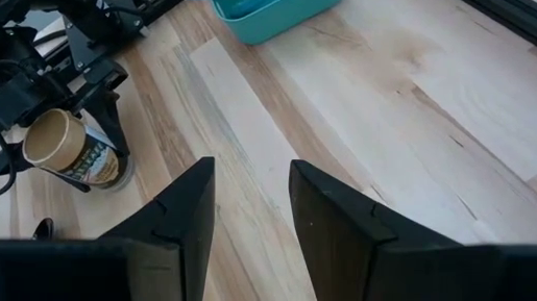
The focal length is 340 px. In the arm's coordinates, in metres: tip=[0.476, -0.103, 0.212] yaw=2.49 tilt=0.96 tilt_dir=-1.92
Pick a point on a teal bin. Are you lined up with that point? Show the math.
Teal bin: pixel (295, 5)
Spot straight below the gripper: (338, 261)
Gap right in the image ≈ 0.001 m
Gap up in the image ≈ 0.258 m
Image right, in the arm's axes = (cos(yaw), sin(yaw)) = (cos(2.49), sin(2.49)) = (-0.795, 0.606)
Image up, in the arm's axes = (-sin(yaw), cos(yaw)) = (-0.606, -0.795)
Move = gap right × image right + gap up × image up = 0.001 × (-0.795, 0.606) + 0.258 × (-0.606, -0.795) = (-0.157, -0.205) m
Target = tip + move = (0.476, -0.103) + (-0.157, -0.205) = (0.319, -0.308) m
Distance to move = √((-0.157)² + (-0.205)²) = 0.258 m
Lined up (within 0.02 m)? 0.258 ≥ 0.02, so no
